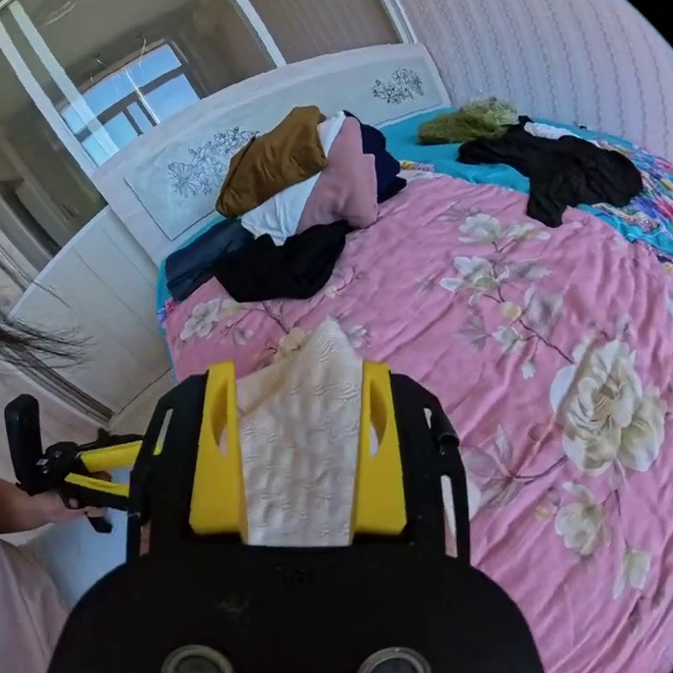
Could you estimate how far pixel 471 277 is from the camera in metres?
0.38

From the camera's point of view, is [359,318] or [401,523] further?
[359,318]

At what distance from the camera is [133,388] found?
125.7 centimetres

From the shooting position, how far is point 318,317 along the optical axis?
1.356 feet

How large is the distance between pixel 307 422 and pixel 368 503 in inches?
9.92

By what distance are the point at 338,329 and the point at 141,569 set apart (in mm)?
359

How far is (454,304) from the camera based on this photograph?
362 mm

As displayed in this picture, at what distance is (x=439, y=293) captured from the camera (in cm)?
38.1

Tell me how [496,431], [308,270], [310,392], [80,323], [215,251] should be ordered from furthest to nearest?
[80,323], [215,251], [308,270], [310,392], [496,431]

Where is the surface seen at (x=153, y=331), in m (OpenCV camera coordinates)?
(-0.914, -0.043, 1.178)

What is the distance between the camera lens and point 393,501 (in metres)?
0.06

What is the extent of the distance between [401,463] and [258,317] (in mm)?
430

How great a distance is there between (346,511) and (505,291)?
1.129 ft

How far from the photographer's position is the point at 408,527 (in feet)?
0.18

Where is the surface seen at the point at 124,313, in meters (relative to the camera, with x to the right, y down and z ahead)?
(-1.002, -0.131, 1.052)

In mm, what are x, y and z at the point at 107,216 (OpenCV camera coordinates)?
(-913, -523, 810)

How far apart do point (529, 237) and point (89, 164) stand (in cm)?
137.2

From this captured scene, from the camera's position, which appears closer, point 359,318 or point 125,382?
point 359,318

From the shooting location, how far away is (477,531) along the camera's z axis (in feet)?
0.60

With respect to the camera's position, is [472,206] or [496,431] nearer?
[496,431]

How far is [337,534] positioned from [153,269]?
1.26 m

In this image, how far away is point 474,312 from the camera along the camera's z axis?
13.52 inches

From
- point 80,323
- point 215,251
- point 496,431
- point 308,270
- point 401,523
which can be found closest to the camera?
point 401,523
